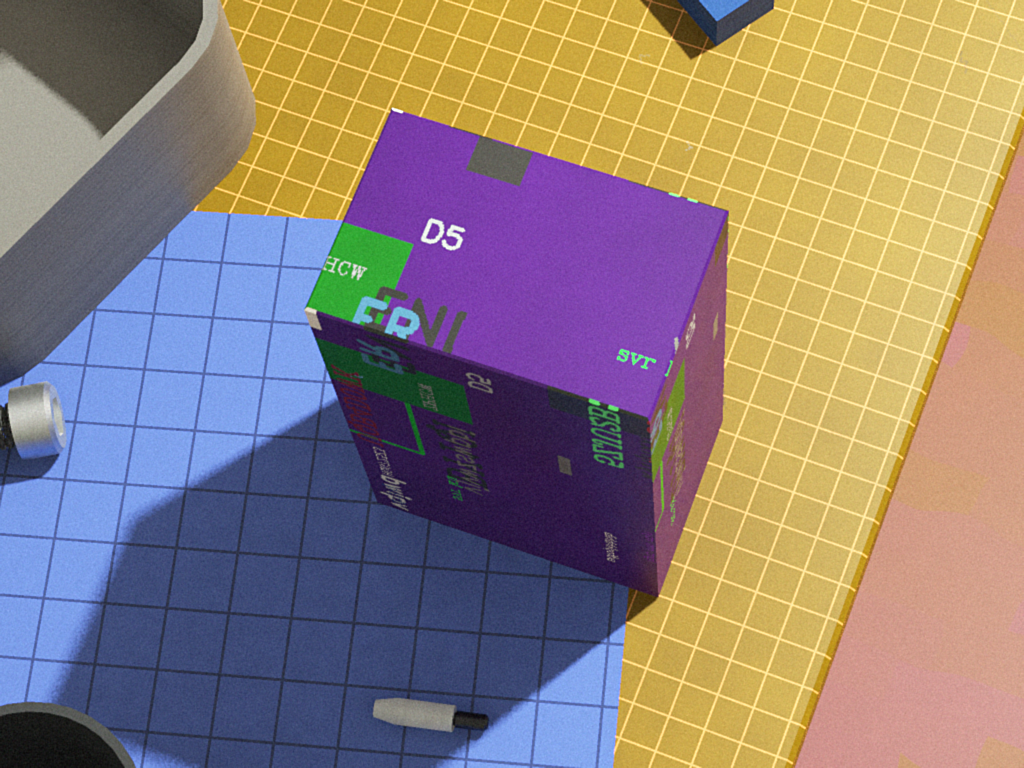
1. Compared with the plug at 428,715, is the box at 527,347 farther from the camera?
No.
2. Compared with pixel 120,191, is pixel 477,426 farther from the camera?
No.
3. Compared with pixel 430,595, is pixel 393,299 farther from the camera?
No.
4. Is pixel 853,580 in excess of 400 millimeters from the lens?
Yes.
